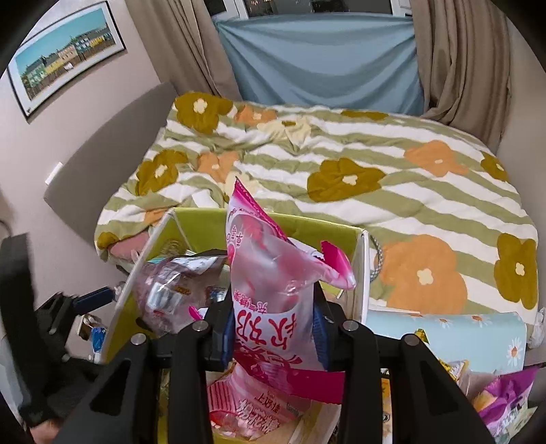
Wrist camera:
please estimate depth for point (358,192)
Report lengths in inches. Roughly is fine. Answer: approximately 23 in
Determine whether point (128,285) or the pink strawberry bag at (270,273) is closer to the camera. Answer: the pink strawberry bag at (270,273)
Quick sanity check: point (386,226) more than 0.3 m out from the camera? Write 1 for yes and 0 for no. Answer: 1
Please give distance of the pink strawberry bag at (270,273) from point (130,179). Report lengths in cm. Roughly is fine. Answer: approximately 101 cm
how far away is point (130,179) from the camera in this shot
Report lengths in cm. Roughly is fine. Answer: approximately 80 cm
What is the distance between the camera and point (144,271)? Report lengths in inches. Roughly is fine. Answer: approximately 7 in
